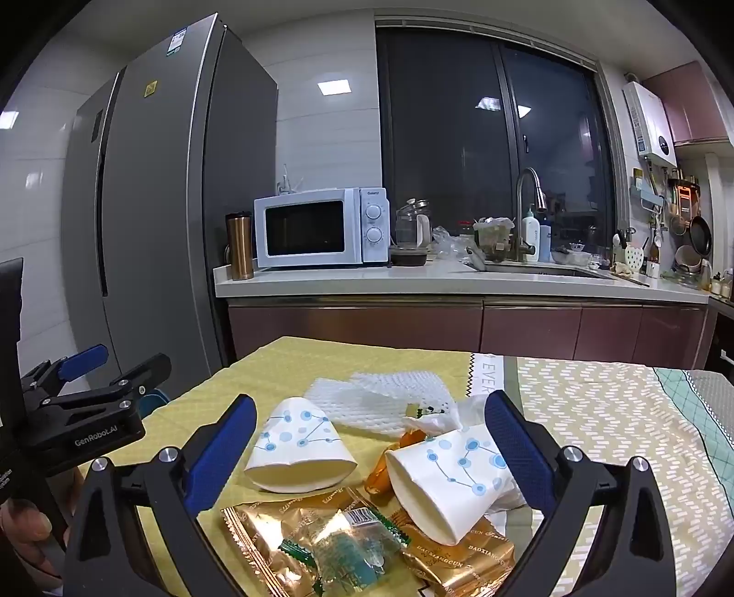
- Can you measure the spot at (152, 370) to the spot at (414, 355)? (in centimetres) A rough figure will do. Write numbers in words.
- thirty-seven centimetres
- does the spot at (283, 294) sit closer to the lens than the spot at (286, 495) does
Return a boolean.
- false
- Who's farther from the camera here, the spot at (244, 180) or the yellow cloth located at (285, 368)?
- the spot at (244, 180)
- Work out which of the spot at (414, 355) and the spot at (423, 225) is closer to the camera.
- the spot at (414, 355)
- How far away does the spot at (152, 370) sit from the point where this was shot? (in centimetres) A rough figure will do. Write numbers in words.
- fourteen centimetres
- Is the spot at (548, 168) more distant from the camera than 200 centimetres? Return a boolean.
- false
